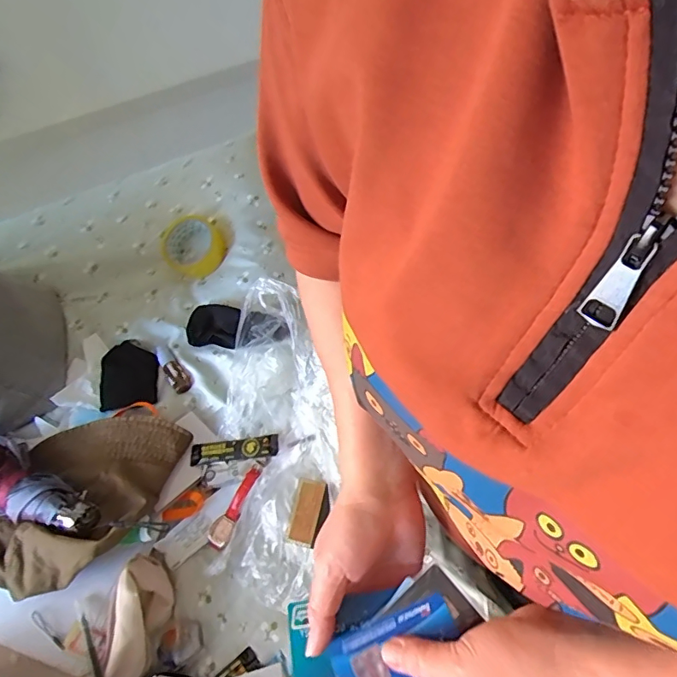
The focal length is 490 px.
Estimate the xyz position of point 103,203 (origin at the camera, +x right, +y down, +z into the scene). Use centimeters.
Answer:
(-40.7, -23.5, 85.5)

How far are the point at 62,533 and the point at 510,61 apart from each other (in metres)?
0.65

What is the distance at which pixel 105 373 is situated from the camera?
0.72 metres

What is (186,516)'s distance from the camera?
647mm

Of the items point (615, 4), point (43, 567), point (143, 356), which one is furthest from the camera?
point (143, 356)

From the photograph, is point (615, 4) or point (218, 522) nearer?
point (615, 4)

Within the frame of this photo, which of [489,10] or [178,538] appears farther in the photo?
[178,538]

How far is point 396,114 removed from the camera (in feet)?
0.58

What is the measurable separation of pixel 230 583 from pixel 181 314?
1.313 feet

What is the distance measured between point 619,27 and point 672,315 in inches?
3.01

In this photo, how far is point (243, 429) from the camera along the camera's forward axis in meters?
0.68

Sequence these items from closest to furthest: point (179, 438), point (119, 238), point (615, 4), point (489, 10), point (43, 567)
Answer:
point (615, 4)
point (489, 10)
point (43, 567)
point (179, 438)
point (119, 238)

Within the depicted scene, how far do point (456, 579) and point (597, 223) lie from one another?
1.737 ft

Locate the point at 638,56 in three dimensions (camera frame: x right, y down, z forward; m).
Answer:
(0.074, -0.070, 0.122)

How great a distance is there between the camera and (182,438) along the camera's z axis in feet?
2.23

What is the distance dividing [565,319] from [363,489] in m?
0.23

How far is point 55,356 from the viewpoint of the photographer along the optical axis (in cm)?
75.0

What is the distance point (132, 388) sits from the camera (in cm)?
72.5

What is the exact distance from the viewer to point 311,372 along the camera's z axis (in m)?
0.66

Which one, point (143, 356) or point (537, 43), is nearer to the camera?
point (537, 43)

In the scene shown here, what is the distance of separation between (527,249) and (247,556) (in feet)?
1.85

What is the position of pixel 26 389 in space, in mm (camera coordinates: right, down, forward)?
(-441, 72, 695)

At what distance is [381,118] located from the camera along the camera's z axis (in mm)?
179
